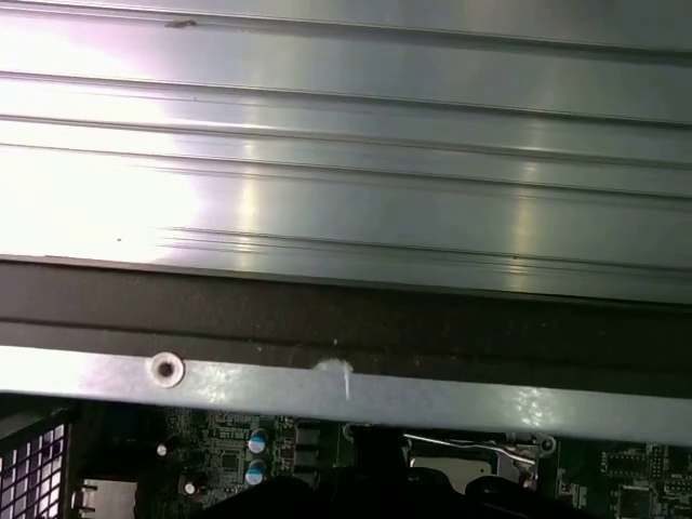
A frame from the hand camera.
The depth at pixel (29, 476) is 15.3 cm.
The depth at pixel (236, 418) is 20.7 cm.
The depth at pixel (85, 431) is 18.1 cm.
The depth at pixel (133, 413) is 20.3 cm.
The depth at pixel (234, 460) is 20.6 cm.
The depth at pixel (306, 437) is 20.0 cm.
